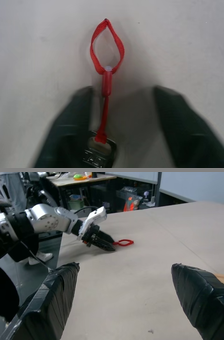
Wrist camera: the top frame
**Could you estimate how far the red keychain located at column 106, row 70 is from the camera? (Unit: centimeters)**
10.2 cm

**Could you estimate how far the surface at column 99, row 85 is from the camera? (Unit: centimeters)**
10.5 cm

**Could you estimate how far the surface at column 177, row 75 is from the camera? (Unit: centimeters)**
10.6 cm

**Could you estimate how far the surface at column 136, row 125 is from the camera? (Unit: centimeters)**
9.4 cm

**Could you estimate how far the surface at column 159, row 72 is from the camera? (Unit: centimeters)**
10.8 cm

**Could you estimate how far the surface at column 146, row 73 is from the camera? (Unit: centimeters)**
10.7 cm

